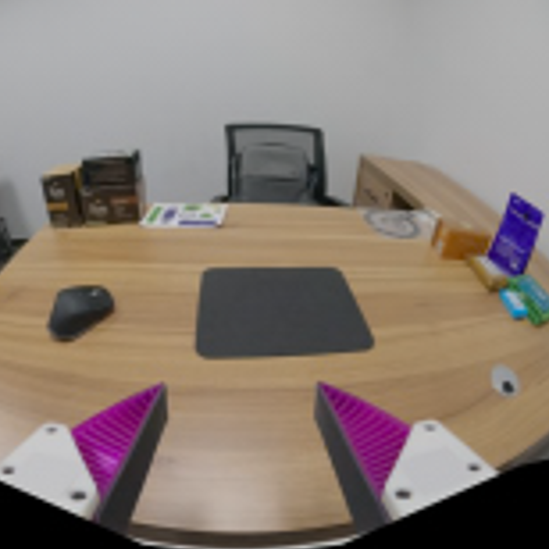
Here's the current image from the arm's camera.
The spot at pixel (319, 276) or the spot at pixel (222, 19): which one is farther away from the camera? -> The spot at pixel (222, 19)
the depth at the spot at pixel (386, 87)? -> Approximately 159.8 centimetres
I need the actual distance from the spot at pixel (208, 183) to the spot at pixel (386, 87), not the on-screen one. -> Approximately 130.7 centimetres
